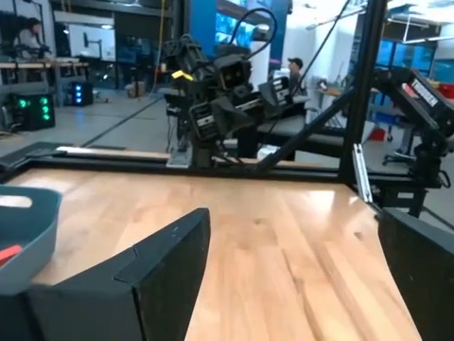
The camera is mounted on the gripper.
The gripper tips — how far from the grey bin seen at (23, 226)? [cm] 43 centimetres
